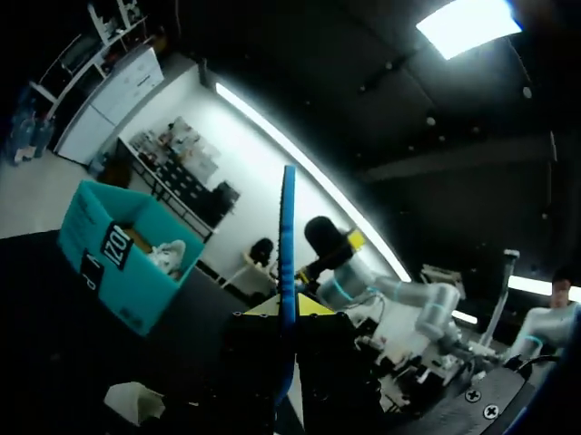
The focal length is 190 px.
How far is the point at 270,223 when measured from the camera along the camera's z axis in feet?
10.617

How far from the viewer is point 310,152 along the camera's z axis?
9.824 ft

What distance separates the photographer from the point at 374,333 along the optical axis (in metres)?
3.753

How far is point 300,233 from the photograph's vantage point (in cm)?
341.8

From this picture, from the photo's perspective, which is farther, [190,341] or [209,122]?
[209,122]

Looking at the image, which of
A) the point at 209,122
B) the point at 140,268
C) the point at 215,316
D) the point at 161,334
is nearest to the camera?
the point at 140,268

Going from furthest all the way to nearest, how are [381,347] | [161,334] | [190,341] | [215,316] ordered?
1. [381,347]
2. [215,316]
3. [190,341]
4. [161,334]

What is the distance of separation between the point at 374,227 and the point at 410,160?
156.9cm

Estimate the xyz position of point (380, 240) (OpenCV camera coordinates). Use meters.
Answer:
(1.810, 0.368, 3.548)

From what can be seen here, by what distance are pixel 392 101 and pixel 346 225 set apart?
2.510 metres

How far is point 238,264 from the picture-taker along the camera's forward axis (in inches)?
120.49

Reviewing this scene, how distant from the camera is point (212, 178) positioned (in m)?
2.887

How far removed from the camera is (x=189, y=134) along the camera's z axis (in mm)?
2741

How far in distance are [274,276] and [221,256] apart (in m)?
0.921

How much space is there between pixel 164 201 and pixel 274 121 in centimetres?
219.8

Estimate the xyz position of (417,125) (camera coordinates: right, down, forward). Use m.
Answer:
(1.646, -1.264, 1.862)

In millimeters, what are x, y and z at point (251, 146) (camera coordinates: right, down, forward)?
(-681, -1335, 3135)

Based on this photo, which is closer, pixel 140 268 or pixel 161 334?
pixel 140 268

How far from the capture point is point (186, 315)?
420 mm

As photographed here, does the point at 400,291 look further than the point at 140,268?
Yes

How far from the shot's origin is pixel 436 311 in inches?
16.98

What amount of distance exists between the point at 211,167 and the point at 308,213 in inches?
72.69

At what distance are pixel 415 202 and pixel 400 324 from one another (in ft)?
10.201
